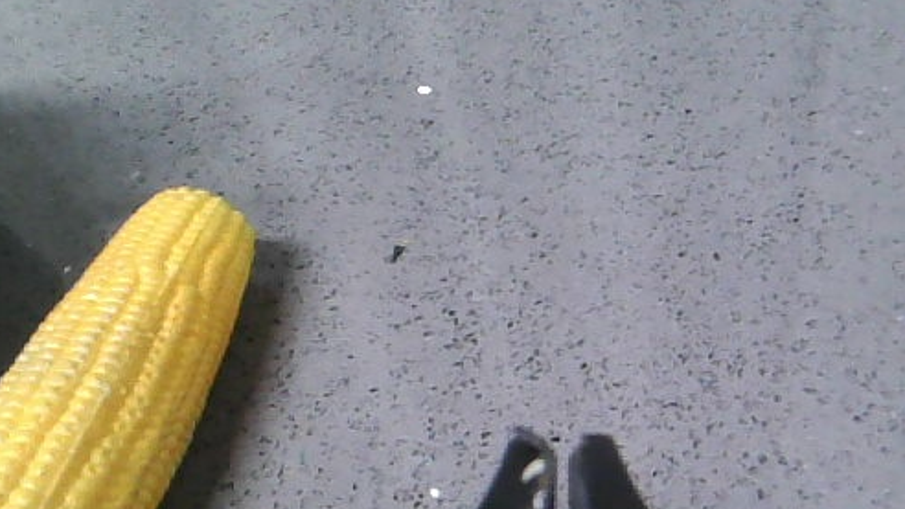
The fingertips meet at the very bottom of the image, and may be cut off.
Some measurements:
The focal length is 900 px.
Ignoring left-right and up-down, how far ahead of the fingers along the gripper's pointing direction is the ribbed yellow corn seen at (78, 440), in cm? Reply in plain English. Roughly 9.6 centimeters ahead of the tips.
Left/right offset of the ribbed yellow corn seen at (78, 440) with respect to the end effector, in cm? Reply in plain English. For the ribbed yellow corn seen at (78, 440): 11.8 centimeters left.
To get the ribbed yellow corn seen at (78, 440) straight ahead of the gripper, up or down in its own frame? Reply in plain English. To aim directly at the ribbed yellow corn seen at (78, 440), the end effector must shift, in its own frame, down.
